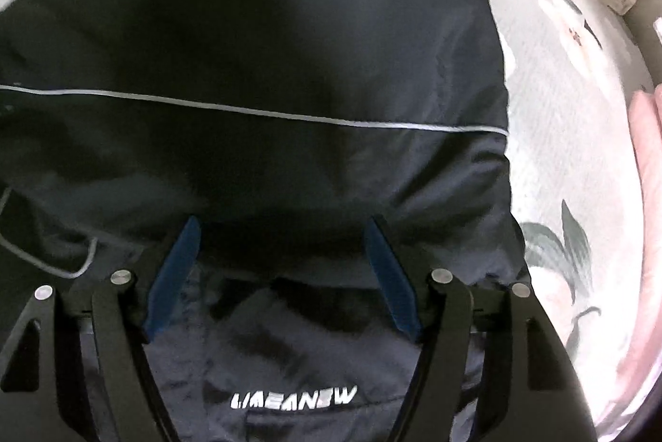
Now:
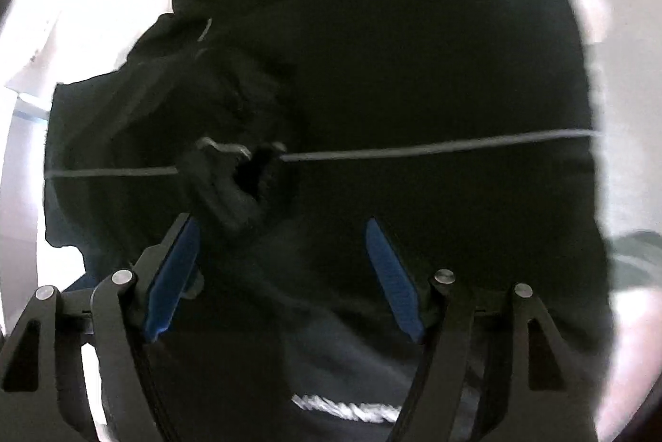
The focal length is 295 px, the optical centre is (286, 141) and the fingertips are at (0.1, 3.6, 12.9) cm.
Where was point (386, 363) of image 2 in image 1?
[336, 342]
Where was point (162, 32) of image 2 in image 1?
out of view
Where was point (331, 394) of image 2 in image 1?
[274, 385]
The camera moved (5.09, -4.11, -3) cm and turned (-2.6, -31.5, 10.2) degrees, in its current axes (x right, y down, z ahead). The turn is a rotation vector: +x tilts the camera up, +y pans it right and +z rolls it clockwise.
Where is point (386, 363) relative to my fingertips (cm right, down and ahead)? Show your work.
Same point in image 1: (336, 342)
Lens distortion: significant, but it mostly cancels in the depth
With the camera's turn undone = (336, 342) rotated by (2.6, 31.5, -10.2) degrees = (589, 356)
Disparity in x = 589 - 386 = 203 px
Pixels from centre = 589 - 286 = 303 px
Depth = (focal length * move right - pixels from centre * move ahead) / disparity = (295 * 5.09 - 303 * (-3)) / 203 = (1501.55 - (-909)) / 203 = 2410.55 / 203 = 11.9 cm
Right of the camera: about 5.4 cm
Down from the camera: about 11.9 cm
From the fingertips = (right, down, depth) - fingertips = (5.4, 11.9, 11.9) - (0.1, 3.6, 12.9) = (5.3, 8.3, -1.0) cm
Between the fingers? no
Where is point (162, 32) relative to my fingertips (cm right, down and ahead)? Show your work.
Same point in image 1: out of view, so can't triangulate
Depth: about 28.6 cm
Right of the camera: about -13.5 cm
Down from the camera: about -11.9 cm
From the fingertips = (right, down, depth) - fingertips = (-13.5, -11.9, 28.6) - (0.1, 3.6, 12.9) = (-13.6, -15.5, 15.7) cm
Between the fingers? no
